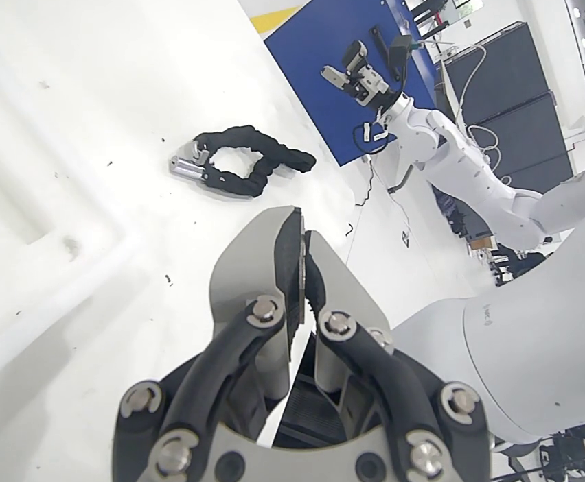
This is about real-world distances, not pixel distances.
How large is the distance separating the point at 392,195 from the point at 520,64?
1877mm

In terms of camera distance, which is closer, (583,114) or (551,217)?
(551,217)

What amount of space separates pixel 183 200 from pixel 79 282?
0.547 feet

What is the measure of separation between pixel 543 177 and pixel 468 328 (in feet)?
12.398

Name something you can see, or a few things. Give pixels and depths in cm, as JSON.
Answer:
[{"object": "lock", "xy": [242, 164], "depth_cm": 47.6}]

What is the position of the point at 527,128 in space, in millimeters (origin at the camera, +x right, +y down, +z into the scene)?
(2408, -1153, 3176)

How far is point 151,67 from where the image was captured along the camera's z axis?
395 millimetres

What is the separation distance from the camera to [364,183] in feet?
8.368

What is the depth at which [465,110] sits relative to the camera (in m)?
3.343

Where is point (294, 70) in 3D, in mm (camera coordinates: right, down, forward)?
(4, -453, 861)

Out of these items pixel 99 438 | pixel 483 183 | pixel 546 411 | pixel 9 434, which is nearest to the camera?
pixel 9 434

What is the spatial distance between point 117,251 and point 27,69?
0.188 metres

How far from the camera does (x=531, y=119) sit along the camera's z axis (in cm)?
313.1

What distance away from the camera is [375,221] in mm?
2469

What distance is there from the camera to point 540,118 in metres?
3.090

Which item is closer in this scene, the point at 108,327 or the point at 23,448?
the point at 23,448

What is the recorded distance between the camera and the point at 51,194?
0.765 ft

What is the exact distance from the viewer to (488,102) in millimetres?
3236
